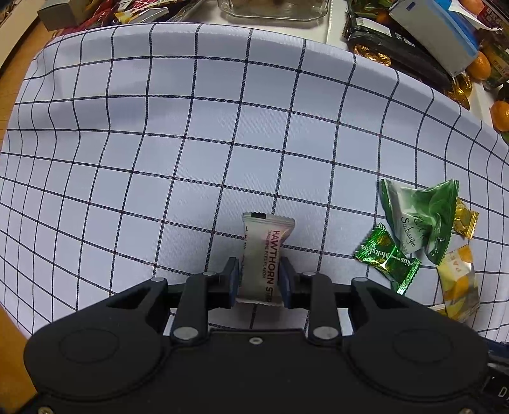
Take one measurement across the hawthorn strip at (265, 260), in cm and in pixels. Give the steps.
Actual size ≈ 5.8 cm
Edges: (262, 303), (269, 213)
Size in the image = sqrt((269 - 262)^2 + (303 - 213)^2) = 90 px
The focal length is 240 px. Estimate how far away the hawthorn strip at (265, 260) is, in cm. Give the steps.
Depth = focal length * actual size / size in the image = 240 * 5.8 / 90 = 15.5 cm
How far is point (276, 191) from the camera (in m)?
0.18
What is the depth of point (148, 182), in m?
0.18
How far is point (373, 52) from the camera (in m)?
0.18
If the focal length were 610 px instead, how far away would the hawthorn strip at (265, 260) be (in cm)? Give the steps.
Depth = focal length * actual size / size in the image = 610 * 5.8 / 90 = 39.3 cm
